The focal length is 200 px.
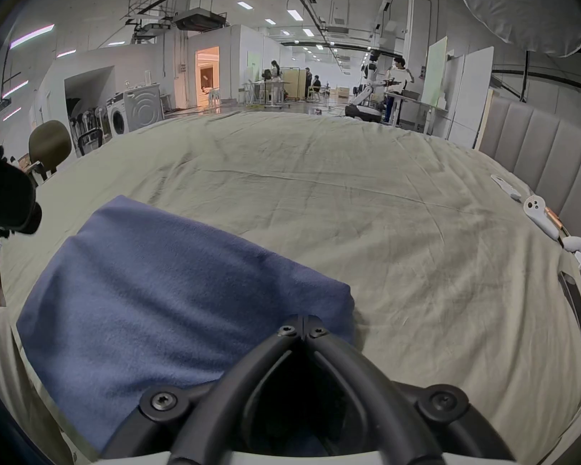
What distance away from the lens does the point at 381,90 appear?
3.17 metres

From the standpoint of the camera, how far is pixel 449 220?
224 mm

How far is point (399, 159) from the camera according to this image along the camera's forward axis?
39.8 cm

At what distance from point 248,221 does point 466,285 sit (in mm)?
233

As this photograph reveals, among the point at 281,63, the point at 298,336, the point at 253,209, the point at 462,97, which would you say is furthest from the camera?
the point at 281,63

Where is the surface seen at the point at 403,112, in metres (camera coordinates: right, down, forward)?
(2.729, -2.955, 3.904)

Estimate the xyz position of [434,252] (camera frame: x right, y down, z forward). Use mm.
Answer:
(151, 22, 178)

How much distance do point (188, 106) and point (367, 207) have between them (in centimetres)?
828.0

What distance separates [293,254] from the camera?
17.5cm

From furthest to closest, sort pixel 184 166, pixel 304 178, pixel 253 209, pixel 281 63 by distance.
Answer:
1. pixel 281 63
2. pixel 184 166
3. pixel 304 178
4. pixel 253 209

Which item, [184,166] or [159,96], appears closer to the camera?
[184,166]

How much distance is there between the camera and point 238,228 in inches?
7.83

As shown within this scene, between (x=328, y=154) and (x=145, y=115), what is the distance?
2.75 metres

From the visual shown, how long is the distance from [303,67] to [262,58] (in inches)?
61.49

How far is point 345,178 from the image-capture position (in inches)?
11.62

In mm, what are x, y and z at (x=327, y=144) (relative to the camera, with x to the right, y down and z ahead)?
(85, -208, 443)

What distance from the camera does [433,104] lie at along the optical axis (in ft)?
8.14

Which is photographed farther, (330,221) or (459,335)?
(330,221)

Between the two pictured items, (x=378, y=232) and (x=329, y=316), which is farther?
(x=378, y=232)

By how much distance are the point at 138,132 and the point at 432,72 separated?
4614 mm

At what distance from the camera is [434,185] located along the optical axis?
1.008 feet

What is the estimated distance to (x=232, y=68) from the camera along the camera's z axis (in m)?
5.20
